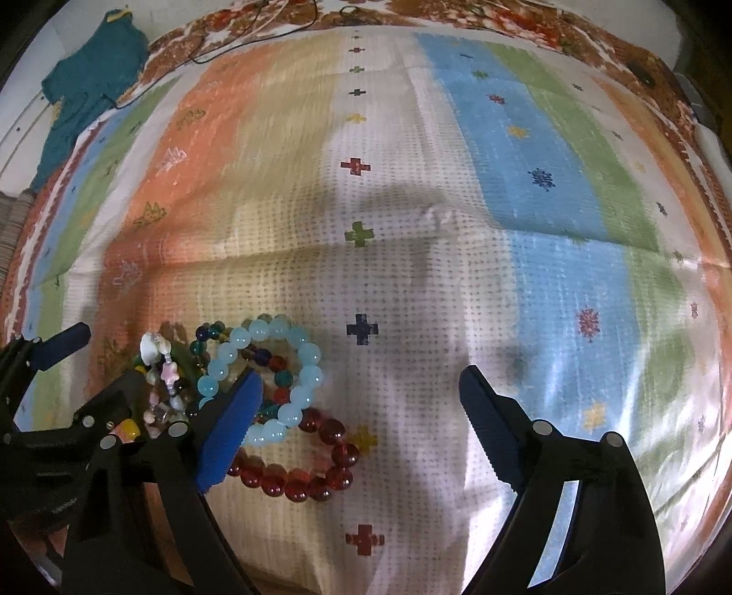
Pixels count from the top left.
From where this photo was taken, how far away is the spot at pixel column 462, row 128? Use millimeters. 190 mm
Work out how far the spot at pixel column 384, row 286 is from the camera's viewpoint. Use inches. 5.9 in
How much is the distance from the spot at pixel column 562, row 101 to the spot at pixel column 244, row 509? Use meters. 0.490 m
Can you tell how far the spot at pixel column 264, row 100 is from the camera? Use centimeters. 22.3 cm
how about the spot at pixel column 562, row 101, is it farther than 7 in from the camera yep
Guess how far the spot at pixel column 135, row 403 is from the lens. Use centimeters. 13.3 cm
